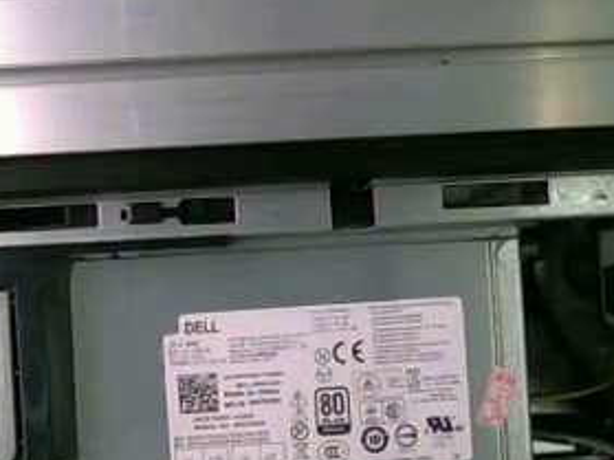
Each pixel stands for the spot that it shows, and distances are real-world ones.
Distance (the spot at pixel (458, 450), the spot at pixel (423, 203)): 2.5 inches
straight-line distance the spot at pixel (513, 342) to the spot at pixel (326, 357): 1.9 inches
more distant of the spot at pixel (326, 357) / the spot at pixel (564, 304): the spot at pixel (564, 304)
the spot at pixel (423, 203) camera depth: 8.6 inches
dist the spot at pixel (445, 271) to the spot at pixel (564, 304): 6.9 inches
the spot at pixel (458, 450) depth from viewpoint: 8.8 inches
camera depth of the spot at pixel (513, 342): 8.9 inches
